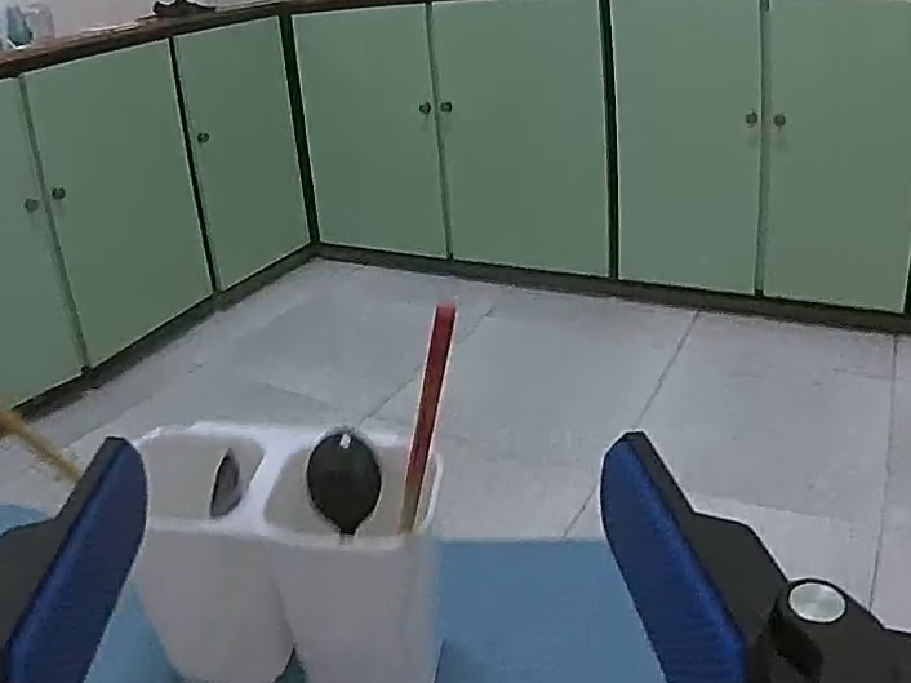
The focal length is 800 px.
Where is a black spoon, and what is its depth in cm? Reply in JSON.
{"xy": [341, 462], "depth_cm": 35.4}
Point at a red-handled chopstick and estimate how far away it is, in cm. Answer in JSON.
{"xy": [412, 502], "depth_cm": 28.4}
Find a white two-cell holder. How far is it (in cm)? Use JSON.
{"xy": [204, 573], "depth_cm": 32.1}
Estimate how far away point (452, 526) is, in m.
1.206
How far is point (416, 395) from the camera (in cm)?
161.8
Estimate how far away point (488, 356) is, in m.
1.730
